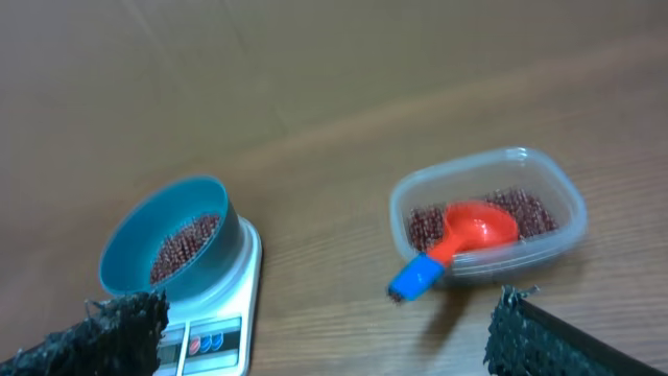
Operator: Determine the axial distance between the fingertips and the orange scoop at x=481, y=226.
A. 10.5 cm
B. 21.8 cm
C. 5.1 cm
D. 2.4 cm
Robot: B
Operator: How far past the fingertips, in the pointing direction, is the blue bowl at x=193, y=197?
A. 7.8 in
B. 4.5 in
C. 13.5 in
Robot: C
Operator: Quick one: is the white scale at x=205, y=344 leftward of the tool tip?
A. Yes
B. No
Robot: A
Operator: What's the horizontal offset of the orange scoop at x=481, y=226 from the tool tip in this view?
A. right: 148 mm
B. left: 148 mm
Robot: A
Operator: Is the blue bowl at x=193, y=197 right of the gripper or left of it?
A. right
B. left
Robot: B
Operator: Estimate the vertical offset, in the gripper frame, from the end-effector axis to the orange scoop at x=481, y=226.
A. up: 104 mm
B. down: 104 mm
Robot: B
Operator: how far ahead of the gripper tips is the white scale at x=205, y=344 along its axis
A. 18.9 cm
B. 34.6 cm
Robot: A
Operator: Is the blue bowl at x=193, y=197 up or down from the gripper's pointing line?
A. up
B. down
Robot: B
